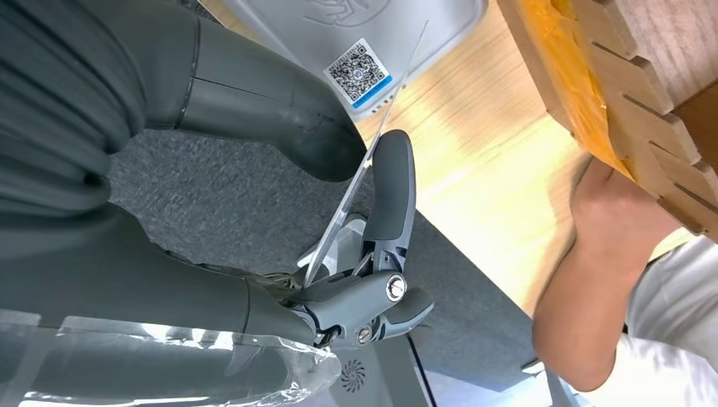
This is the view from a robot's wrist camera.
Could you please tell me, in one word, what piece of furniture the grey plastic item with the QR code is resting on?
Table
Which object has the greater depth, the spot at (364, 35) or the surface at (509, 59)?
surface at (509, 59)
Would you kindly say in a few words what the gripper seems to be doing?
Holding a thin, flat piece
how far between the surface at (480, 259) and the spot at (364, 35)
Answer in centimetres. Number only.
28
Find the distance between the surface at (480, 259) and the camera. Answer in centimetres. Number only.
37
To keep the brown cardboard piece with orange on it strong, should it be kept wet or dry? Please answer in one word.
Dry
